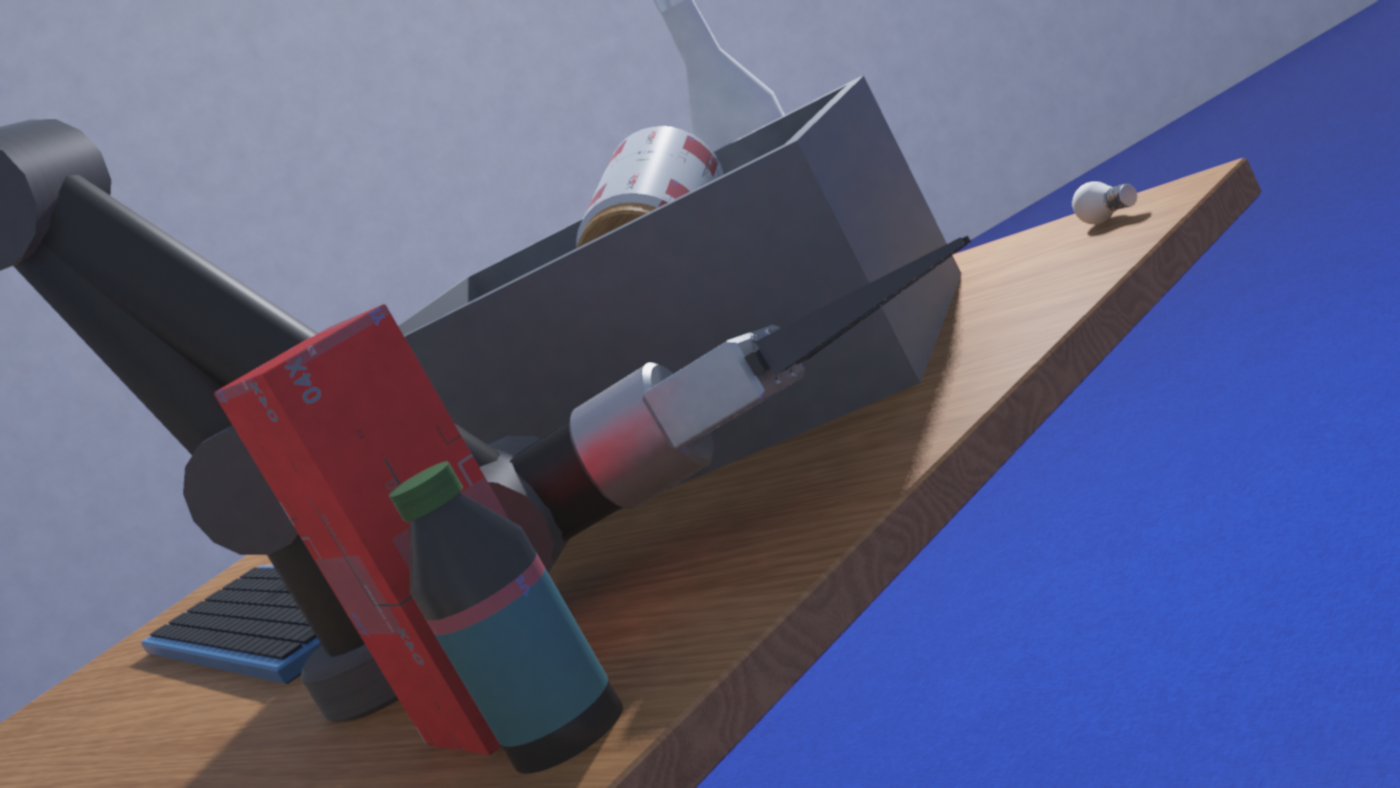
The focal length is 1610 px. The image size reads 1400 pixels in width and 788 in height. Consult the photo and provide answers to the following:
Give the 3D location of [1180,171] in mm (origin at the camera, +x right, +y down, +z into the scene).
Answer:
(1304, -604, 4357)

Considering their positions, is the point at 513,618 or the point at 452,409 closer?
the point at 513,618

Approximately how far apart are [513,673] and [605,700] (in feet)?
0.155

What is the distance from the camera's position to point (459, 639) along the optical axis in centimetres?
70.4

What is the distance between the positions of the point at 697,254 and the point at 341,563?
33.6 cm

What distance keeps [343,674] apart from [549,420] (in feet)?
0.772

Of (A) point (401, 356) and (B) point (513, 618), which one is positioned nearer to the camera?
(B) point (513, 618)

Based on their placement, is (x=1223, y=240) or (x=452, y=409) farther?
(x=1223, y=240)

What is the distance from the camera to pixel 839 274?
0.994 metres

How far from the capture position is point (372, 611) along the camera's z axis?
784 mm

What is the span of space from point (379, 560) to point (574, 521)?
17.9 cm

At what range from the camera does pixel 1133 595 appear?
7.040 ft

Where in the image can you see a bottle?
[503,624]

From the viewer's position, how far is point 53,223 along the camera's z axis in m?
0.896

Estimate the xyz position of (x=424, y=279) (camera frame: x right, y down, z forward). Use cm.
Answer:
(-77.5, -32.2, 451.5)

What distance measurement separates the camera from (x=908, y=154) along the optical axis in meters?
4.855

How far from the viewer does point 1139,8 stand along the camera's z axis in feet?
16.449

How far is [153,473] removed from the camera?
4.369m
